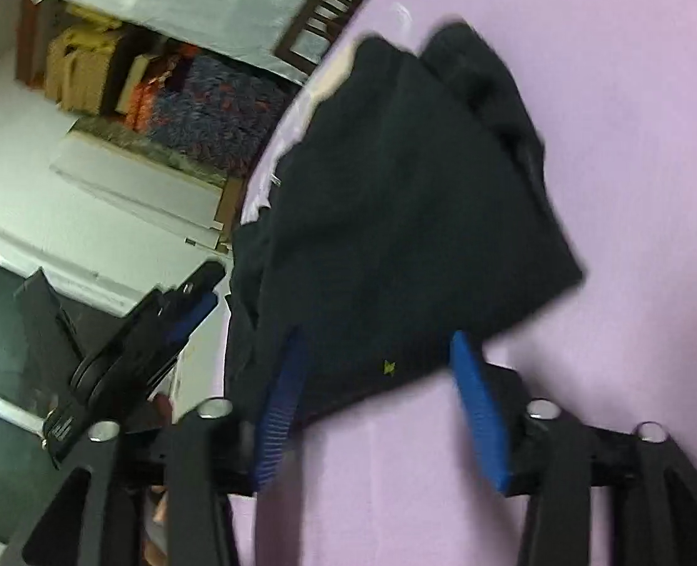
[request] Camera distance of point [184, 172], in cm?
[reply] roughly 155.4 cm
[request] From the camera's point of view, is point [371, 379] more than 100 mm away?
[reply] yes
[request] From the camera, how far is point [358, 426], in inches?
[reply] roughly 9.0 in
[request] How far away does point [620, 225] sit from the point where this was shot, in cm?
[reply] roughly 11.9 cm
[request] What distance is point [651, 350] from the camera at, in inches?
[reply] roughly 3.8 in
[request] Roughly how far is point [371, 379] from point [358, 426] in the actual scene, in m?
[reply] roughly 0.049 m
